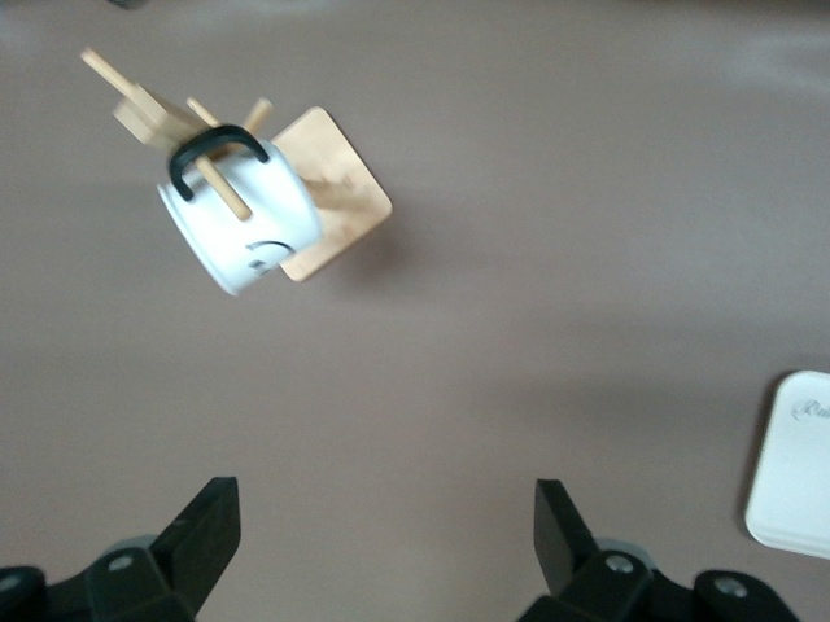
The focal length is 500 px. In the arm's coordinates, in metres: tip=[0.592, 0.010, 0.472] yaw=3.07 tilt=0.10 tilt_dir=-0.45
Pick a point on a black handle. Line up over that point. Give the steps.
Black handle: pixel (202, 143)
Spot straight below the gripper: (447, 346)
Error right in the picture ≈ -0.139 m
Error up in the picture ≈ 0.167 m
Picture right, in the arm's axes = (cos(yaw), sin(yaw)) = (cos(3.07), sin(3.07)) = (-0.997, 0.072)
Picture up, in the arm's axes = (-sin(yaw), cos(yaw)) = (-0.072, -0.997)
Move = error right × picture right + error up × picture up = -0.139 × (-0.997, 0.072) + 0.167 × (-0.072, -0.997) = (0.127, -0.177) m
Target = tip + move = (0.592, 0.010) + (0.127, -0.177) = (0.719, -0.167) m
Distance to move = √(0.127² + (-0.177)²) = 0.218 m
Lined up already (within 0.02 m)? 0.218 ≥ 0.02, so no
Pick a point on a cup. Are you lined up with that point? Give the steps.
Cup: pixel (237, 249)
Spot straight below the gripper: (447, 346)
Error right in the picture ≈ -0.134 m
Error up in the picture ≈ 0.102 m
Picture right, in the arm's axes = (cos(yaw), sin(yaw)) = (cos(3.07), sin(3.07)) = (-0.997, 0.072)
Picture up, in the arm's axes = (-sin(yaw), cos(yaw)) = (-0.072, -0.997)
Move = error right × picture right + error up × picture up = -0.134 × (-0.997, 0.072) + 0.102 × (-0.072, -0.997) = (0.126, -0.111) m
Target = tip + move = (0.592, 0.010) + (0.126, -0.111) = (0.718, -0.101) m
Distance to move = √(0.126² + (-0.111)²) = 0.168 m
Lined up (within 0.02 m)? 0.168 ≥ 0.02, so no
